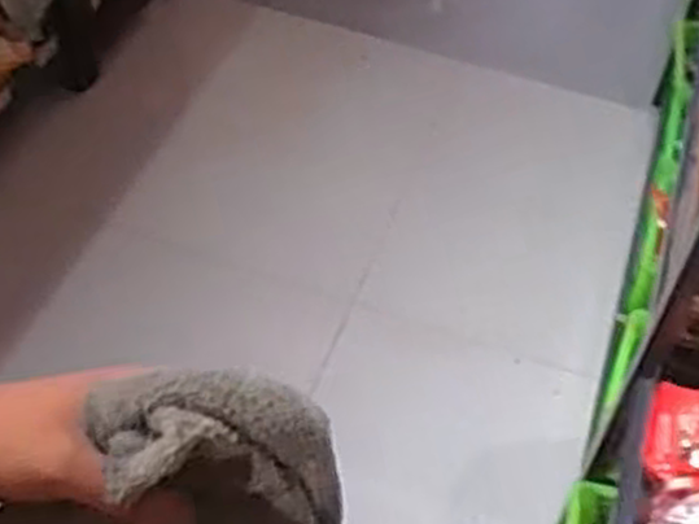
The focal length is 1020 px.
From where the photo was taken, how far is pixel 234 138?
7.858 feet

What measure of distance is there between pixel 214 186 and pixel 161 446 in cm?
191.4

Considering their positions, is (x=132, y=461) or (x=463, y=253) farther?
(x=463, y=253)

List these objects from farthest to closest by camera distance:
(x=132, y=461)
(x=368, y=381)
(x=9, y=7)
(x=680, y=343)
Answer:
1. (x=9, y=7)
2. (x=368, y=381)
3. (x=680, y=343)
4. (x=132, y=461)

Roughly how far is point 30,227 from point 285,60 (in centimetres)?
77.0

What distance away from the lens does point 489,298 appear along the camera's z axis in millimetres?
2079

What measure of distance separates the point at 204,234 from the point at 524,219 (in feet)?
2.295

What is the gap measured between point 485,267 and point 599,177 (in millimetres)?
369

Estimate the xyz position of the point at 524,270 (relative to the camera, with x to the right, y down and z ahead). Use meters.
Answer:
(0.367, 0.017, 2.129)

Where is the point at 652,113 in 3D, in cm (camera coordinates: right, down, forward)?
(71.3, -34.9, 237.2)

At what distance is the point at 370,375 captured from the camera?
1.910 m

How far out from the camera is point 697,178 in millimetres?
1466

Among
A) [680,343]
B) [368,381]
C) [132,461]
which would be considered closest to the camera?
[132,461]

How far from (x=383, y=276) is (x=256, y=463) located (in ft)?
5.416

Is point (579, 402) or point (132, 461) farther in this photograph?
point (579, 402)

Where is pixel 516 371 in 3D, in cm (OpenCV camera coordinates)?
(32.1, 20.9, 195.7)

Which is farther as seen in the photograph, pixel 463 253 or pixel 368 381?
pixel 463 253

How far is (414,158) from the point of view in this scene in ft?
7.809

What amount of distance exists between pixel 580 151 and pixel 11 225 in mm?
1287

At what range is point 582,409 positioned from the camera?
1904 mm

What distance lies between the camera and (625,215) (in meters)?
2.202

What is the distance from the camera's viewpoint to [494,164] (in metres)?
2.359

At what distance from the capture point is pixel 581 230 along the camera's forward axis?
7.173 ft
